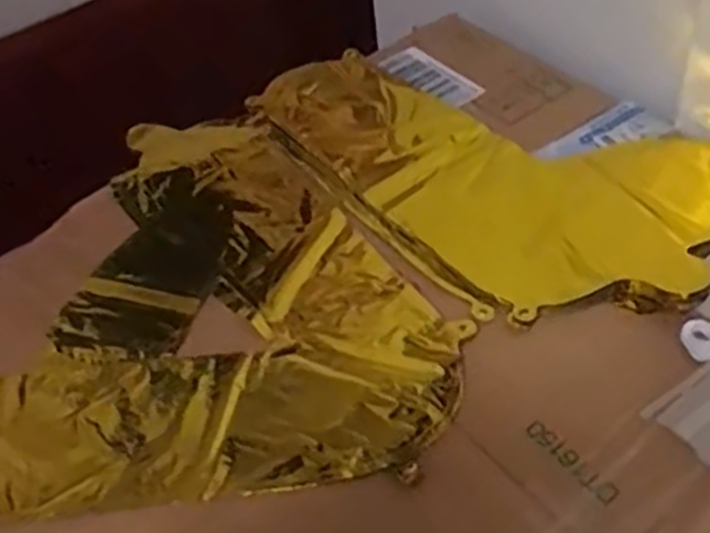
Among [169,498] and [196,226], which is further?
[196,226]

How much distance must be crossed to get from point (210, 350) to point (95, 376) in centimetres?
7.8

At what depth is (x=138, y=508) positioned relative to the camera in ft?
1.64

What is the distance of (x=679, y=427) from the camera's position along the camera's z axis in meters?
0.50

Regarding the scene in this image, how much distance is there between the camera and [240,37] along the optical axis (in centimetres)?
115.9

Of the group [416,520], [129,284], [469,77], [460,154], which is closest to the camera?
[416,520]

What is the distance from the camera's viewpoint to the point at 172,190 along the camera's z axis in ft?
2.28

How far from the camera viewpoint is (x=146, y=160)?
72.2 cm

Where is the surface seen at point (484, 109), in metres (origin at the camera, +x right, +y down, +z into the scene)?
(0.112, -0.135, 0.728)

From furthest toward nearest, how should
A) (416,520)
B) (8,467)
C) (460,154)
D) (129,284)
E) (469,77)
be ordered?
(469,77) > (460,154) > (129,284) > (8,467) > (416,520)

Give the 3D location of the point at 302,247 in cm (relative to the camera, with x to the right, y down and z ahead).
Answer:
(-3.9, -1.4, 62.8)

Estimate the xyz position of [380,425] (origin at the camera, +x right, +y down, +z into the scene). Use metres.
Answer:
(0.015, 0.096, 0.513)

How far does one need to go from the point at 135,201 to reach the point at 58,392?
18.8 cm

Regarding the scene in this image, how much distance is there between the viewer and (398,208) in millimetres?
645

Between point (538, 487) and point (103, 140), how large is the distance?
89.2 cm

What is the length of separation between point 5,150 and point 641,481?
0.91 m

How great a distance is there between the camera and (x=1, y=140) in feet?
3.53

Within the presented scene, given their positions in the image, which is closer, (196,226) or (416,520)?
(416,520)

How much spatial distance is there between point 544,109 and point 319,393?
34.2cm

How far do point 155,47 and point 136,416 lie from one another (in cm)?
68.5

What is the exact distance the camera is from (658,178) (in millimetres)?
662

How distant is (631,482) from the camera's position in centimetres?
47.9
